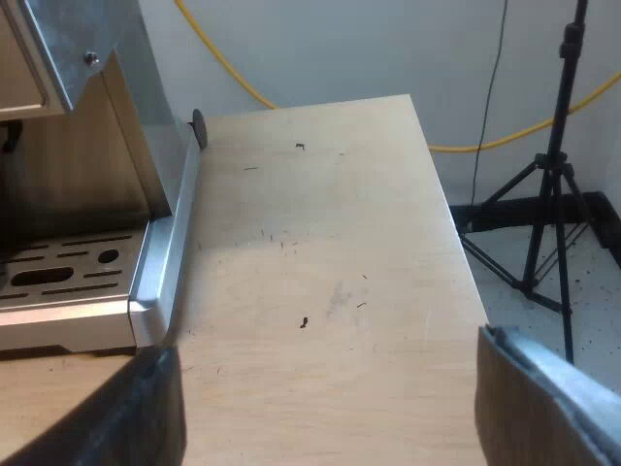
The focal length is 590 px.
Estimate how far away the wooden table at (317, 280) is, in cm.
57.6
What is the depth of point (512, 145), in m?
1.49
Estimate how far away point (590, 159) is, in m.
1.55
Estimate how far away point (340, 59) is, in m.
1.29
